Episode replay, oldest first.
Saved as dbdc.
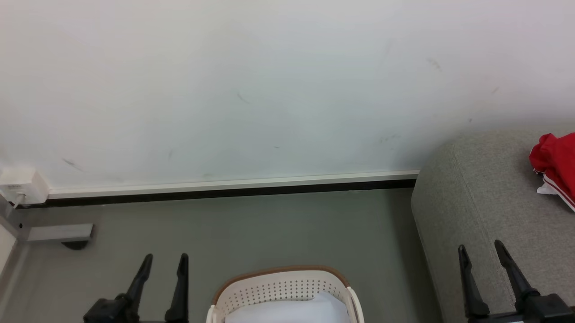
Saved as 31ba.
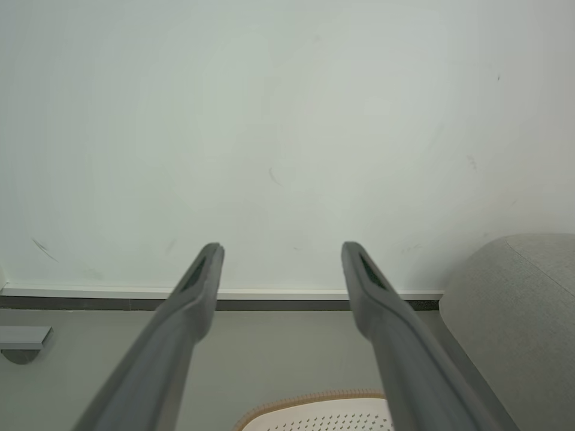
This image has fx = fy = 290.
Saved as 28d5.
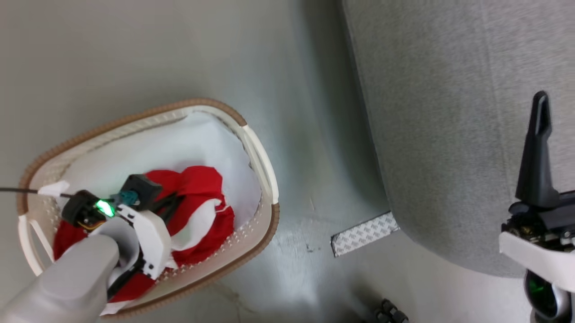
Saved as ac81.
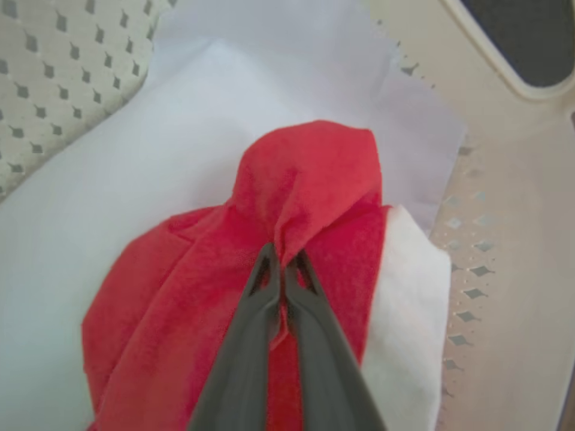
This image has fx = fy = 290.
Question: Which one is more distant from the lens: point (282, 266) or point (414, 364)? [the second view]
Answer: point (282, 266)

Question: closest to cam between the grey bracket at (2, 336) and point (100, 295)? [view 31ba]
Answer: the grey bracket at (2, 336)

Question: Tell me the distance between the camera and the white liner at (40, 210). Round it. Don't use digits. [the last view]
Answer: thirteen centimetres

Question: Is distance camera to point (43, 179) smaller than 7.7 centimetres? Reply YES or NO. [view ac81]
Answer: NO

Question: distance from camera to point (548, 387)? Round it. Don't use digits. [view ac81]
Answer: ten centimetres

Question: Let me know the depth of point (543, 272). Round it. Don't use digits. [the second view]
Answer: fifty centimetres

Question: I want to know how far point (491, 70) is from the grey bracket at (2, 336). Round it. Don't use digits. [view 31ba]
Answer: one hundred five centimetres

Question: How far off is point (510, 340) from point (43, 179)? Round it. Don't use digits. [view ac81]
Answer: twenty-two centimetres

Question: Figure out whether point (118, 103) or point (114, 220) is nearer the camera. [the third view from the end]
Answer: point (118, 103)

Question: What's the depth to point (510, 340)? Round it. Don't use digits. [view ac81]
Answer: twelve centimetres

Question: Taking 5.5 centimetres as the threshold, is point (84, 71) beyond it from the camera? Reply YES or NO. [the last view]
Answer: YES

